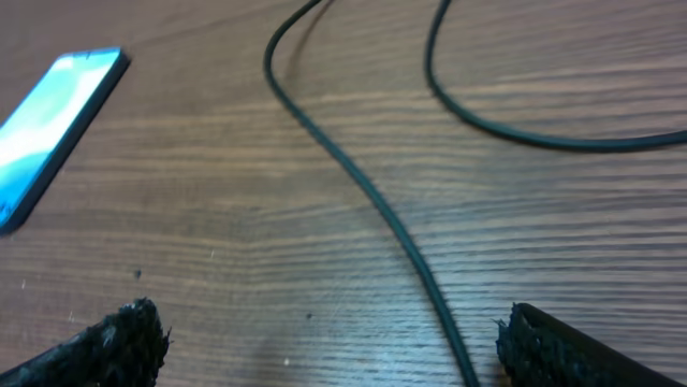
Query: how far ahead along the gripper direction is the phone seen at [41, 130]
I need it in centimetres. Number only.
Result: 17.1
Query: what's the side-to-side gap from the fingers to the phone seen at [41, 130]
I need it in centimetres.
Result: left 21.7
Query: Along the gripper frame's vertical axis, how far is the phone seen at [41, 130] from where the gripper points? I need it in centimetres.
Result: up 0.8
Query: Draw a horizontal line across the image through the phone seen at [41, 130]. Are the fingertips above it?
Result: no
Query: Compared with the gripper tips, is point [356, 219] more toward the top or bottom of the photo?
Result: top
